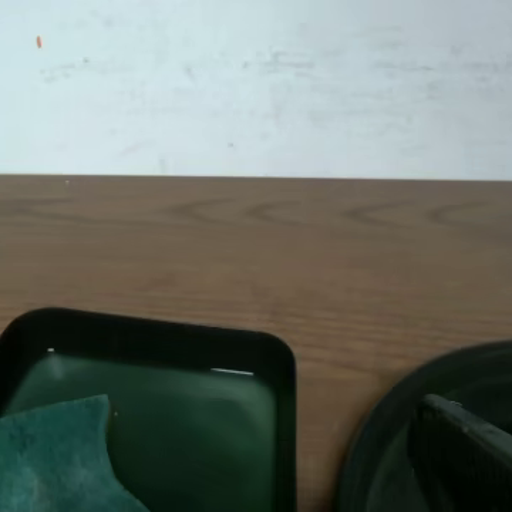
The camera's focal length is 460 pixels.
left or right of the jaws: the green sponge at 47,474 left
Find the gripper-frame vertical offset from the pointing axis to the green sponge at 47,474. (in centimetres) Roughly is fine. Count up as positive. -12
i need the depth for the green sponge at 47,474
(in centimetres) Roughly is fine. 22
